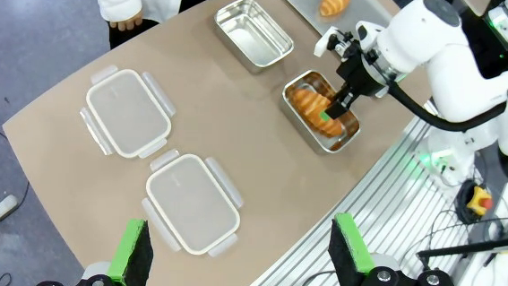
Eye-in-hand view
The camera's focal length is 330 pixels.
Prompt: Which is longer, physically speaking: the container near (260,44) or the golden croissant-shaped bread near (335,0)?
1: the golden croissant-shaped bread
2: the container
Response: 2

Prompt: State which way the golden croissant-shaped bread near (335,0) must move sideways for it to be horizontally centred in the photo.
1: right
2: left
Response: 2

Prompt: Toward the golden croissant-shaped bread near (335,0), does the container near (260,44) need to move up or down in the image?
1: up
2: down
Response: 1

